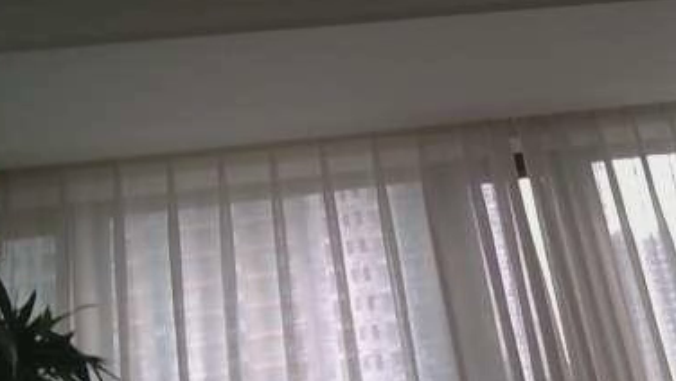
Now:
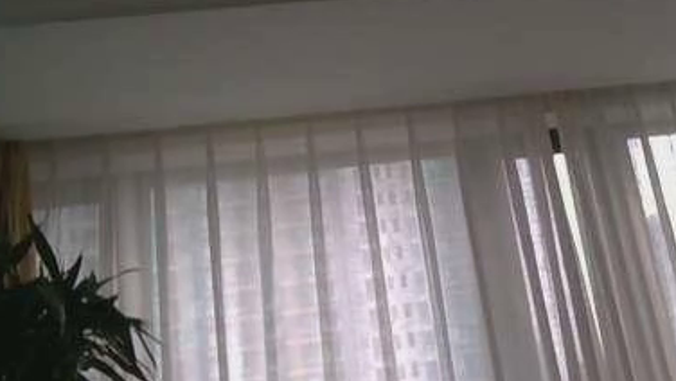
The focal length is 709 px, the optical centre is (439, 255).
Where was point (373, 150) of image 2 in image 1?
[337, 176]
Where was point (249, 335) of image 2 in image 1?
[212, 367]
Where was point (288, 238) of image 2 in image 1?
[252, 262]
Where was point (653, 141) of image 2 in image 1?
[617, 164]
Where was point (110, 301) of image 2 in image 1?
[66, 338]
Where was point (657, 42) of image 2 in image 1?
[618, 67]
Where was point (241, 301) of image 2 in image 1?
[205, 326]
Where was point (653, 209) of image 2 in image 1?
[619, 232]
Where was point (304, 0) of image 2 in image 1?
[266, 29]
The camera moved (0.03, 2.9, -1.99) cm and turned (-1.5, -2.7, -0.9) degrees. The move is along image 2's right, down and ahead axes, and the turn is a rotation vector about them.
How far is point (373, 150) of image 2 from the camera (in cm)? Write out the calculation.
Match in image 1: (337, 176)
Lens distortion: small
Corrected for the turn = (337, 176) rotated by (1.5, 2.7, 0.9) degrees = (372, 156)
Parallax in y = 156 − 150 = 6 px, too small to triangulate
Estimated depth ≈ 272.5 cm
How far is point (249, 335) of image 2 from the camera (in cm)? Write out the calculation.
Match in image 1: (212, 367)
Lens distortion: small
Corrected for the turn = (212, 367) rotated by (1.5, 2.7, 0.9) degrees = (248, 343)
Parallax in y = 343 − 335 = 8 px, too small to triangulate
Estimated depth ≈ 248.1 cm
